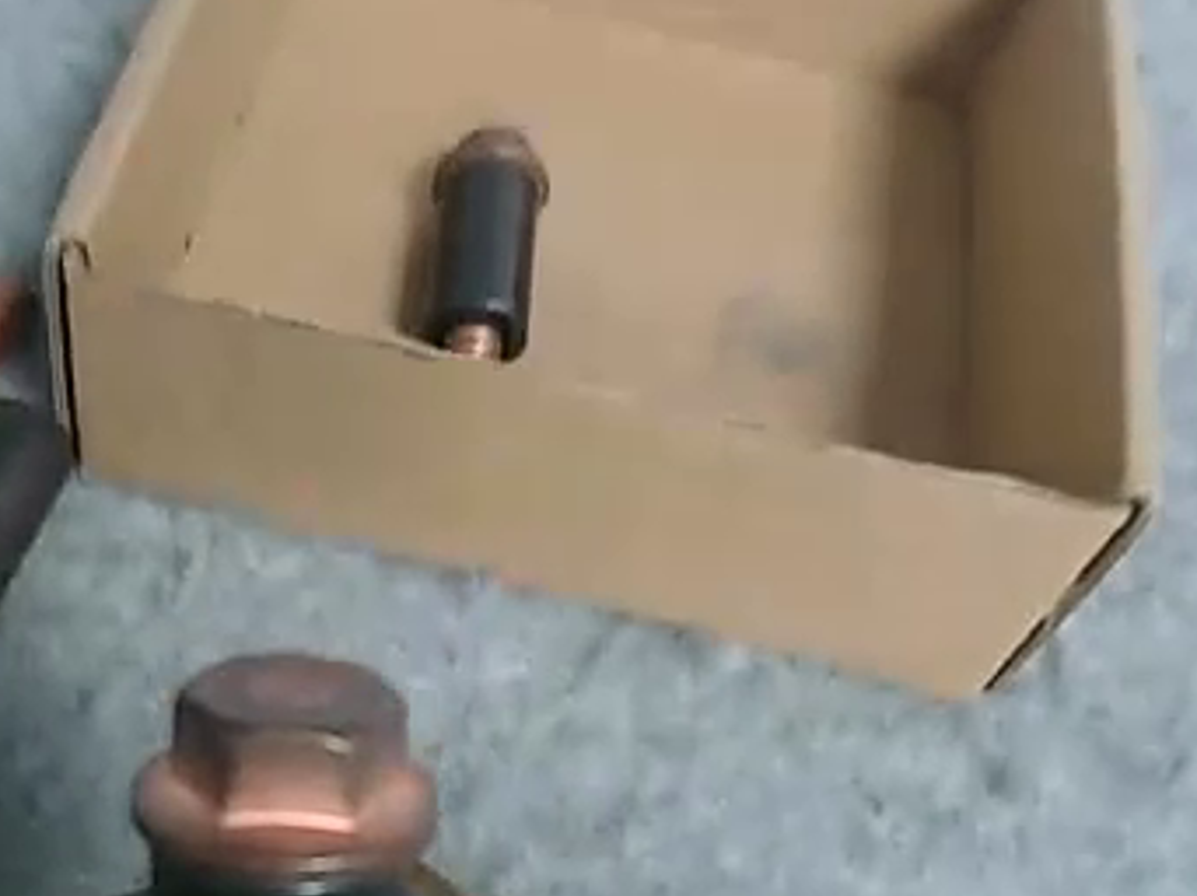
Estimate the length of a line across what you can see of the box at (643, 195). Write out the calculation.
True span ≈ 15.0 cm
Edges: (130, 66), (1141, 321)
Span in the image = √((1141 - 130)² + (321 - 66)²) = 1043 px
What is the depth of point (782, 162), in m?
0.315
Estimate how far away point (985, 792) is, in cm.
24.3
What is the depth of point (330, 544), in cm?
25.2
